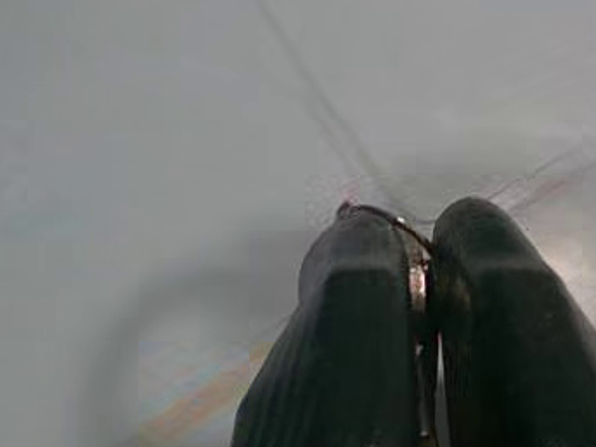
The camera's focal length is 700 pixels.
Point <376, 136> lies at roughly 15 cm from the camera.
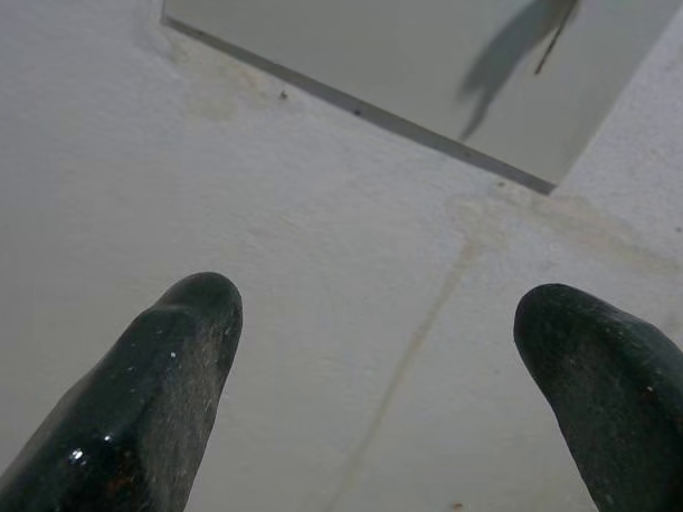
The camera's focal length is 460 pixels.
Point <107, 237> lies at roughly 41 cm from the camera.
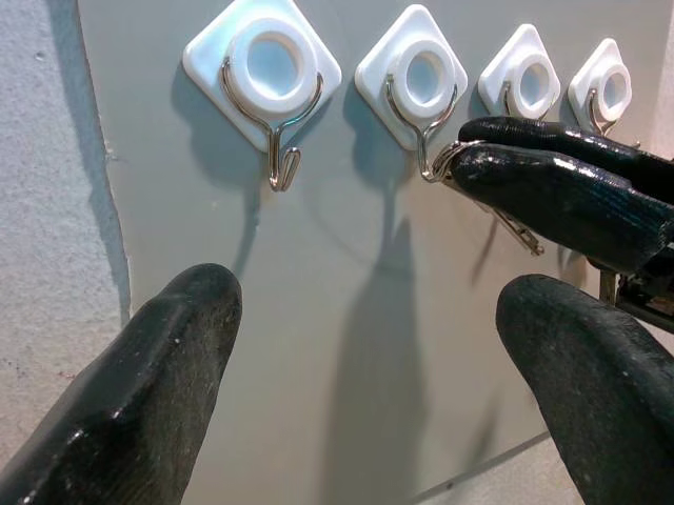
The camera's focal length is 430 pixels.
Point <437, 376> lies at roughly 20 cm from the camera.
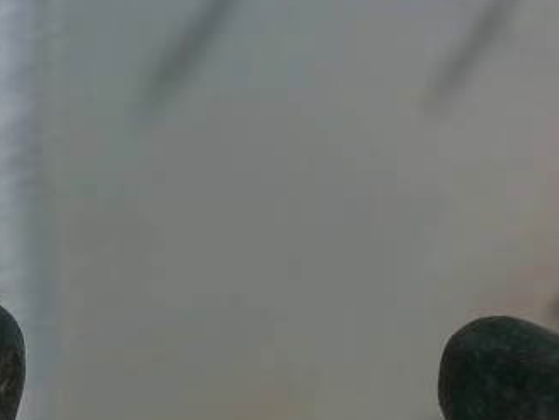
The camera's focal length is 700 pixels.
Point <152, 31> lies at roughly 12 cm from the camera.
